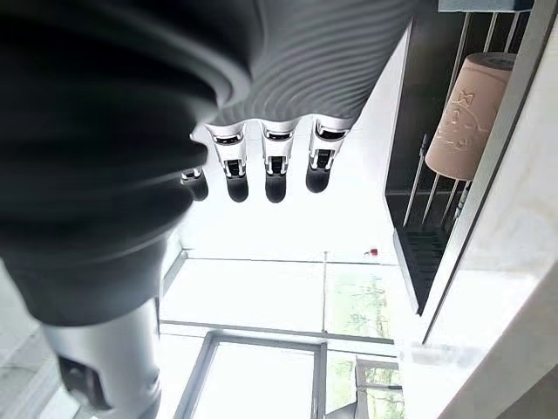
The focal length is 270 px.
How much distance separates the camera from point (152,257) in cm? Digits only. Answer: 6.8
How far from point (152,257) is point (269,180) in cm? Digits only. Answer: 11.6
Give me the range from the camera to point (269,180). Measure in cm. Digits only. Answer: 17.4
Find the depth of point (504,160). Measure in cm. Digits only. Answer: 17.1
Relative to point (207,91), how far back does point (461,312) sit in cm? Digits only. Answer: 17.5
